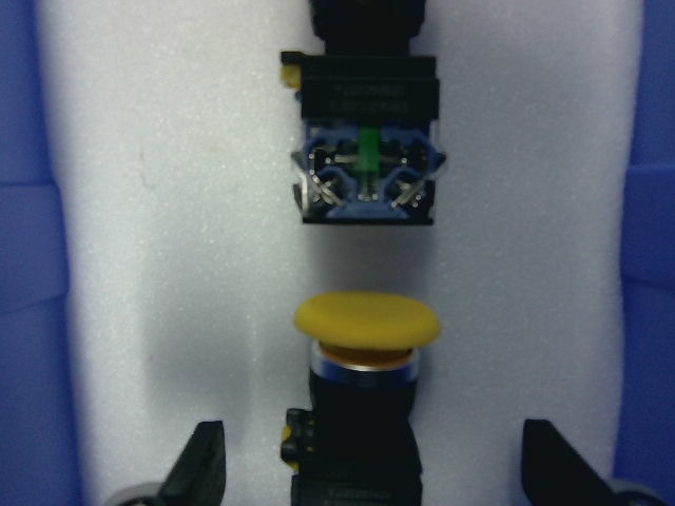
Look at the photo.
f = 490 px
Between the spot at pixel 407,306 and the spot at pixel 550,400, what's the distance? In millimeters, please.
59
what is distance of the spot at pixel 255,197 to the camera
In millimeters, please.
146
I need the actual distance from the spot at pixel 27,357 to the spot at pixel 204,163, not the on-screen one. In millimeters, please.
72
Is the spot at pixel 550,400 more remote from the camera than the spot at pixel 27,357? (yes/no)
yes
From where this photo was taken, how far away is the spot at pixel 407,306? In millimeters, please.
141
how much behind the spot at pixel 315,205 is the spot at pixel 204,163
In millimeters, please.
27
